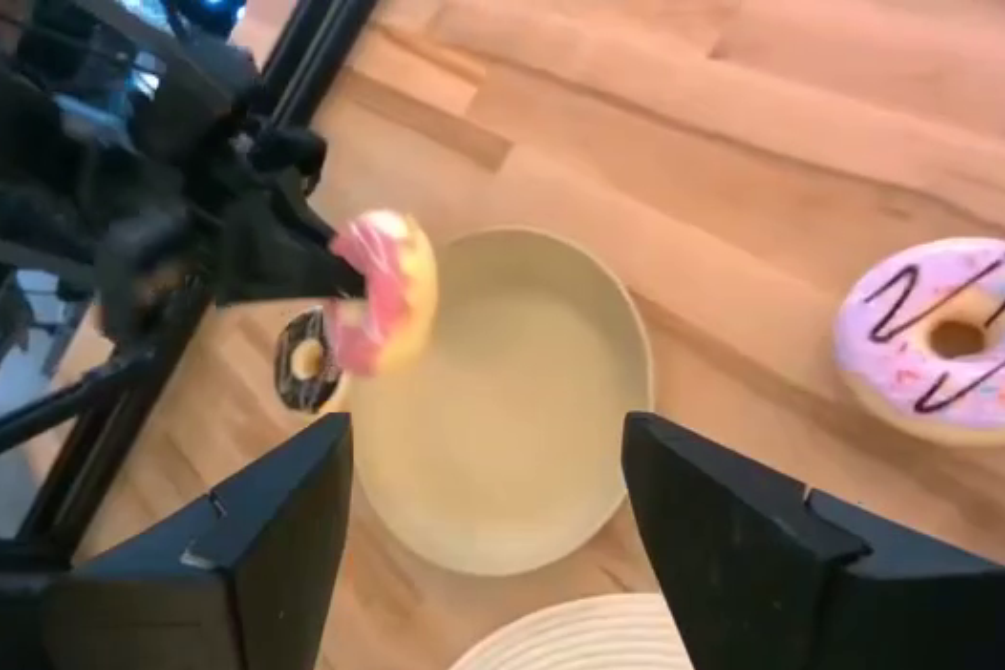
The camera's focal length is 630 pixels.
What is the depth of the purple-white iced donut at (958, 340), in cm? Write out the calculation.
True span ≈ 8.1 cm
Opposite edges: (945, 239), (945, 443)
Span in pixels = 443 - 239 = 204 px
Depth = focal length × true span / span in pixels = 630 × 8.1 / 204 = 25.0 cm
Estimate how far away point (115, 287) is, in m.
0.26
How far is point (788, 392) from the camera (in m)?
0.29
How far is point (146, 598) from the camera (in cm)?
4.4
